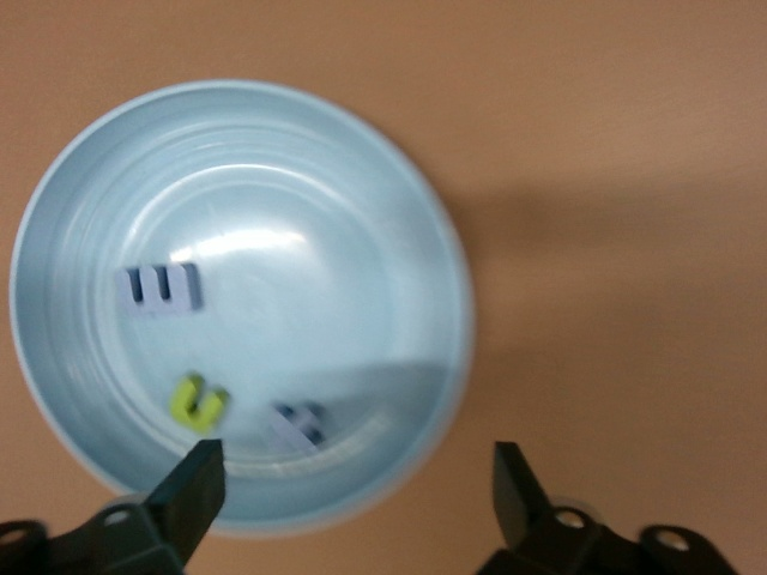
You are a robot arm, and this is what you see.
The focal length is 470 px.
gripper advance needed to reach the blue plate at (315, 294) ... 2.3 inches.
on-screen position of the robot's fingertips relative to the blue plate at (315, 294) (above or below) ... Below.
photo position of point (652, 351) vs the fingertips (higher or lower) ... Higher.
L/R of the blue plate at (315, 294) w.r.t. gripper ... Left.
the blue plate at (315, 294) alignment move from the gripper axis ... Left 0.9 inches; up 2.2 inches.
